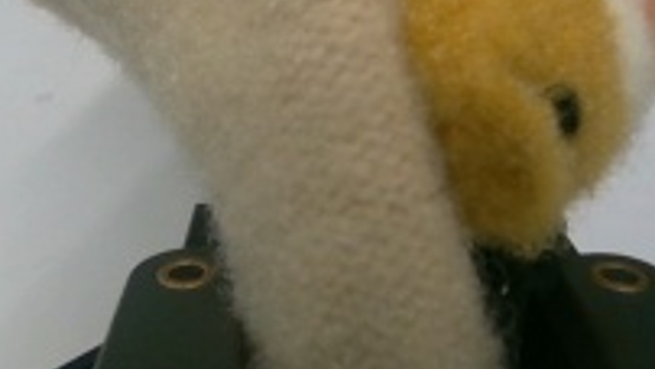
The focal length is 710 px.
- distance the cream fabric at (x=329, y=43) and pixel (x=115, y=186)
No need to be exact. Tell me briefly.
- My estimate is 0.15 m.
- Range to pixel (x=254, y=328)? No need to be exact. Tell me briefly.
- Close to 0.07 m.
- For this image, determine the depth of pixel (x=30, y=169). No need to be exact. Tell me briefly.
- Around 0.20 m.
- Find the difference in distance from the camera, pixel (x=115, y=186) versus the cream fabric at (x=329, y=43). No need to be exact. Tell me briefly.
- Estimated 0.14 m.
- From where this photo was taken, how far away is the small dark eye at (x=569, y=114)? No need to be exact. Tell me briefly.
- Around 0.07 m.
